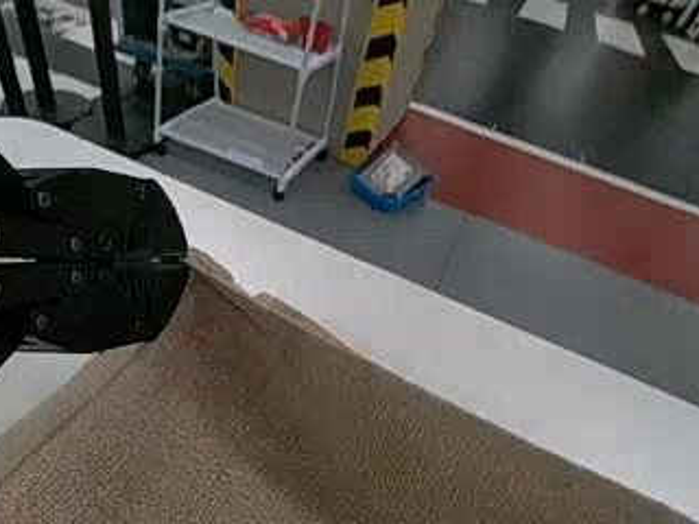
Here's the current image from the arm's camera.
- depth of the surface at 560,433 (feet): 0.9
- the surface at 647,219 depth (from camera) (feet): 7.5
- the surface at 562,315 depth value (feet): 5.2
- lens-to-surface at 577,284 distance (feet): 5.7
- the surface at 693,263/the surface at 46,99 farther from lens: surface at 693,263
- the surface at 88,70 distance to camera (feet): 7.3
